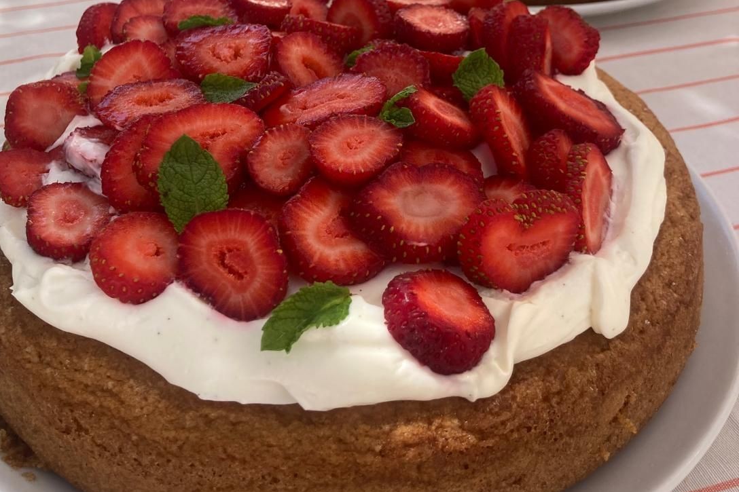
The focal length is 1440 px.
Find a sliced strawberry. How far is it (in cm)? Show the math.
Pixel: (416, 212)
Endpoints: (352, 227), (481, 195)
Apparent size = √((481 - 352)² + (227 - 195)²) = 133 px
True size ≈ 4.6 cm
Depth = focal length × true size / apparent size = 1440 × 4.6 / 133 = 49.8 cm
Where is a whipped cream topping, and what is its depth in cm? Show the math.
Pixel: (361, 336)
Endpoints: (35, 314), (644, 271)
Apparent size = √((644 - 35)² + (314 - 271)²) = 611 px
True size ≈ 20.1 cm
Depth = focal length × true size / apparent size = 1440 × 20.1 / 611 = 47.4 cm
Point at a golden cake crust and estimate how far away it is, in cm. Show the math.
Pixel: (337, 445)
Endpoints: (16, 429), (668, 391)
Apparent size = √((668 - 16)² + (429 - 391)²) = 653 px
True size ≈ 21.4 cm
Depth = focal length × true size / apparent size = 1440 × 21.4 / 653 = 47.2 cm
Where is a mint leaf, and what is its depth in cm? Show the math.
Pixel: (305, 314)
Endpoints: (261, 340), (347, 289)
Apparent size = √((347 - 261)² + (340 - 289)²) = 100 px
True size ≈ 3.2 cm
Depth = focal length × true size / apparent size = 1440 × 3.2 / 100 = 46.1 cm
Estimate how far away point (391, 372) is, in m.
0.457
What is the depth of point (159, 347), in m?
0.469
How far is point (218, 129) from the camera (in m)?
0.527
